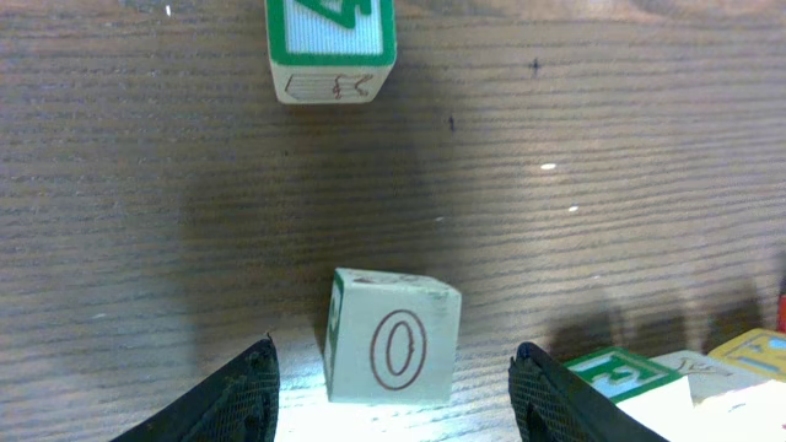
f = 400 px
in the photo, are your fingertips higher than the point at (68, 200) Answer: Nope.
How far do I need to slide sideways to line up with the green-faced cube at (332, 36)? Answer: Left: 1.4 cm.
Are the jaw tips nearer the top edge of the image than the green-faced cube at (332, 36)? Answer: Nope.
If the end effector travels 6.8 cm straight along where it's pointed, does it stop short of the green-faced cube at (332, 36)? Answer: Nope.
